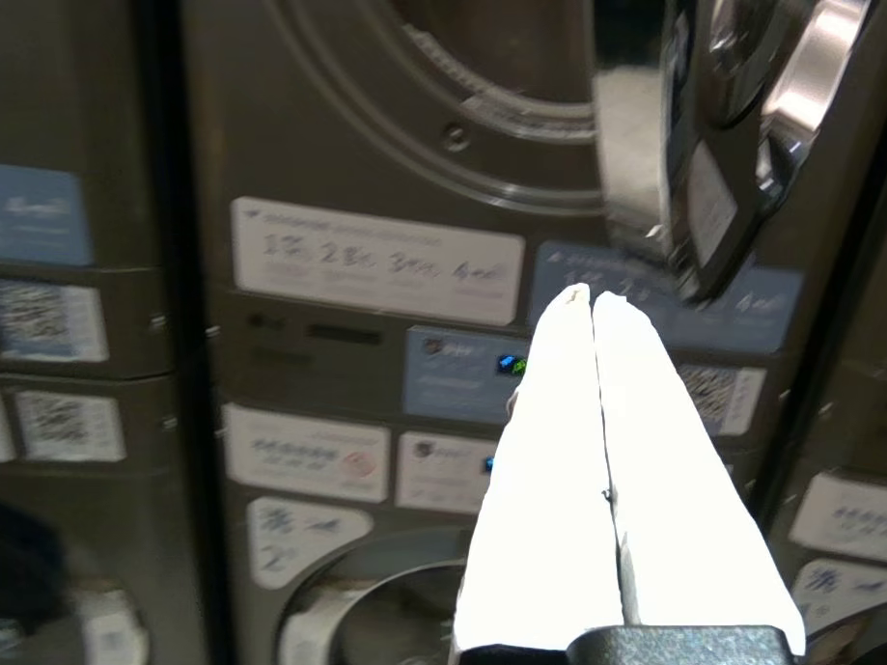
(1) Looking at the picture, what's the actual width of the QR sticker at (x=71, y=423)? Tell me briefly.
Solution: Just about 11.0 cm.
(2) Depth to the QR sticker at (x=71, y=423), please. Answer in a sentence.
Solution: Its depth is about 73.1 cm.
